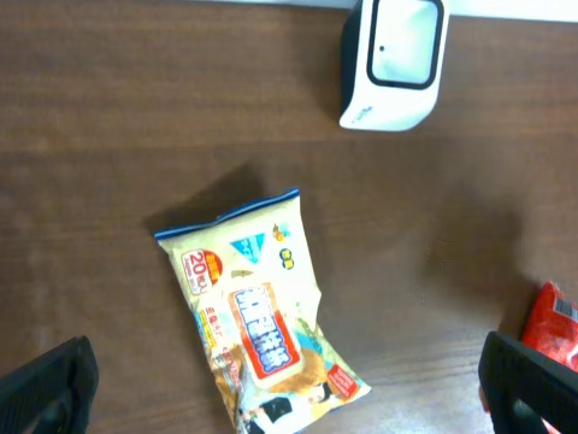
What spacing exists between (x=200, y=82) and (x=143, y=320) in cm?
24.0

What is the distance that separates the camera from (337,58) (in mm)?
437

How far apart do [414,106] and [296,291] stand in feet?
0.71

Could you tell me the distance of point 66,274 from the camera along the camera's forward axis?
1.162 feet

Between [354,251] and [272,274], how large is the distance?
0.363 ft

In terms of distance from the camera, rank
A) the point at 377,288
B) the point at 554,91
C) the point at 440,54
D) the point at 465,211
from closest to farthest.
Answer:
the point at 440,54 < the point at 377,288 < the point at 465,211 < the point at 554,91

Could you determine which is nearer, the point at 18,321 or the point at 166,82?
the point at 18,321

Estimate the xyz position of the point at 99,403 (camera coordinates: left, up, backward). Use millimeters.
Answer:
(171, -168, -351)

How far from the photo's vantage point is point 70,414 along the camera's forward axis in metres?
0.09

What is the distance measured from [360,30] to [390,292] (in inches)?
10.51

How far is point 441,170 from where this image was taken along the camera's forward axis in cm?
45.6

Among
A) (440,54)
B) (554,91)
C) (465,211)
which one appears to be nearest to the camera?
(440,54)

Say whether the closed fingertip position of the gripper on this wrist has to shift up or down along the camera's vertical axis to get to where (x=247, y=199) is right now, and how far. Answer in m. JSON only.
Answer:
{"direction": "up", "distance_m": 0.052}

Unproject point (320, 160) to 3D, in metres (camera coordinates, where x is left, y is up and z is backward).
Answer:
(-0.034, 0.060, -0.421)

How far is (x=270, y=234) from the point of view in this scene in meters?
0.36

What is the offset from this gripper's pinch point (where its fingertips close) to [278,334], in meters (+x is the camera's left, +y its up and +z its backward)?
(0.009, -0.075, -0.266)

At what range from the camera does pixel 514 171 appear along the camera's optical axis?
18.91 inches

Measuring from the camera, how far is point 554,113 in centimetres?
50.4

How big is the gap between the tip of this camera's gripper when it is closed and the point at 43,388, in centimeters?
5.1

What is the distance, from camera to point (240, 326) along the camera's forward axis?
0.35 meters

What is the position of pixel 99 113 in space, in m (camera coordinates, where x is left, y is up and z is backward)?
(0.181, 0.098, -0.373)

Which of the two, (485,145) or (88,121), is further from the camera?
(485,145)

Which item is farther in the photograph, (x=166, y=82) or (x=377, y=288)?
(x=377, y=288)

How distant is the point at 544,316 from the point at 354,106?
0.32 m

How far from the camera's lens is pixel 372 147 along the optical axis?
437 millimetres

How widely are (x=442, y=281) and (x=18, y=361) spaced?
0.43 m

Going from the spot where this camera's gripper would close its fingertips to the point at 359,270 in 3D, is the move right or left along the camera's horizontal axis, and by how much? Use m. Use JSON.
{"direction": "right", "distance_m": 0.076}
